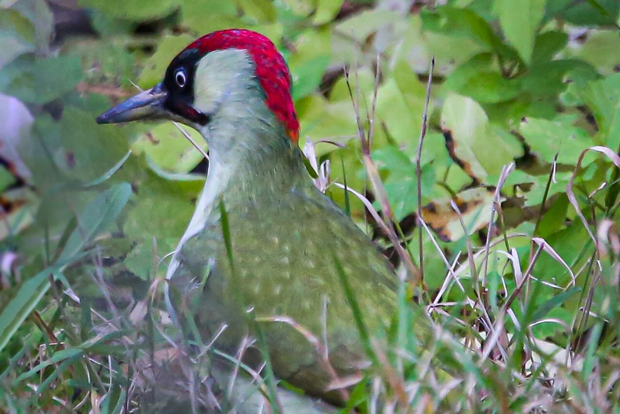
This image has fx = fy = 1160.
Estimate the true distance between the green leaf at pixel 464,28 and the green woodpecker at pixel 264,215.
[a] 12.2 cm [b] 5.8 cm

[a] 12.2 cm

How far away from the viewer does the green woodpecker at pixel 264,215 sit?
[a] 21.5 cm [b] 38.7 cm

[b] 38.7 cm

